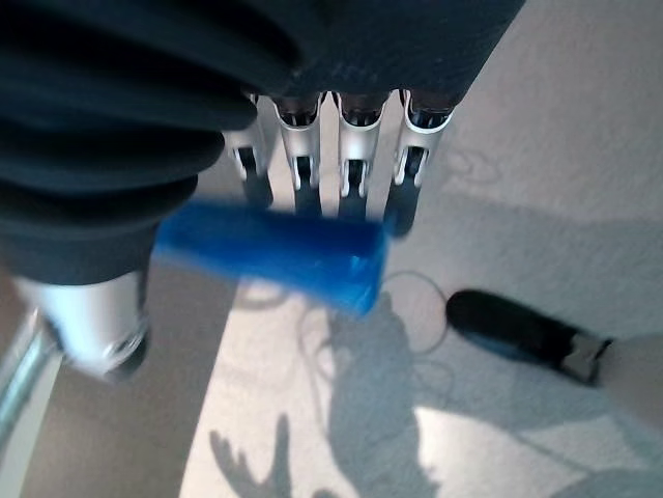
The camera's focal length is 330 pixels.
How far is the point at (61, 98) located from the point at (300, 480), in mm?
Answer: Approximately 653 mm.
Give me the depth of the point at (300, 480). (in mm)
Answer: 572 mm.
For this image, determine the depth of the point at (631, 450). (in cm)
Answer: 49.2 cm or so.
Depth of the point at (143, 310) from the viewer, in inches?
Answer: The point at (143, 310) sits about 7.2 in away.
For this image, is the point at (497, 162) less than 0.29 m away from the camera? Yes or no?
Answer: No.
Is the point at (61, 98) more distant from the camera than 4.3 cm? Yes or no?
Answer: Yes.
